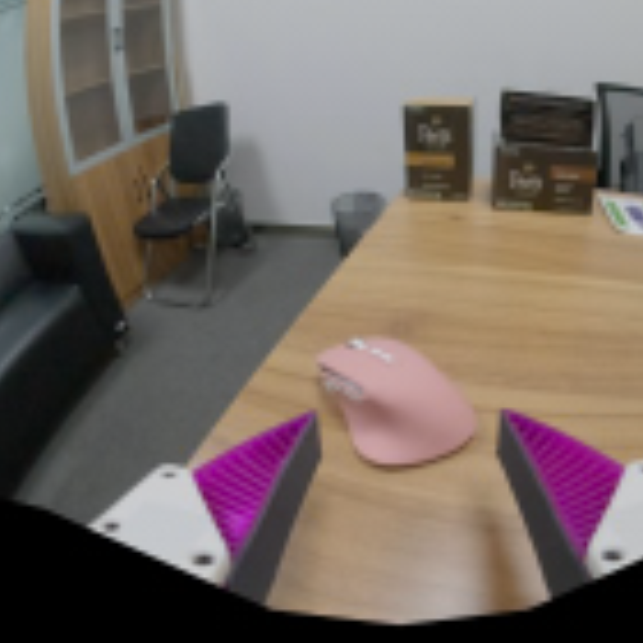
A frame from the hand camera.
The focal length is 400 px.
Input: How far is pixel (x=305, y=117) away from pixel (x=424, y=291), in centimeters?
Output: 176.3 centimeters.
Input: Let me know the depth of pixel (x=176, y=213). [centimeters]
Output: 184.9 centimeters.
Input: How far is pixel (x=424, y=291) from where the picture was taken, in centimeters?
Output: 38.7 centimeters.
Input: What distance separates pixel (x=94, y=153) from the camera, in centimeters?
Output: 156.4 centimeters.
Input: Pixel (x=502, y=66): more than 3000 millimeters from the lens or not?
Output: No.
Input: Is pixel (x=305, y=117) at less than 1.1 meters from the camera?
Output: No.
